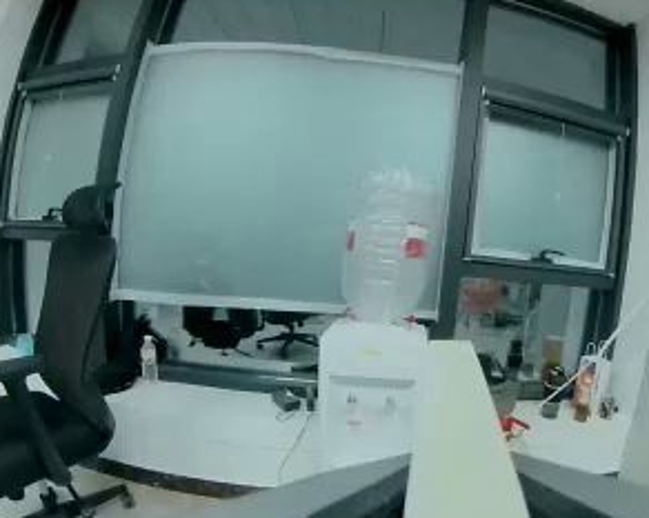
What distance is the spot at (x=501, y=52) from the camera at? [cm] 144.0 cm.
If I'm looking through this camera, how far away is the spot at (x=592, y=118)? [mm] 1256 mm.
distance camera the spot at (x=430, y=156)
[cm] 147.0 cm.
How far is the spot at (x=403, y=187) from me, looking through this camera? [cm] 87.8 cm.
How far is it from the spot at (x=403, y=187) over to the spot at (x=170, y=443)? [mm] 1395 mm.
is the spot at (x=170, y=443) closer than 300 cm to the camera Yes.
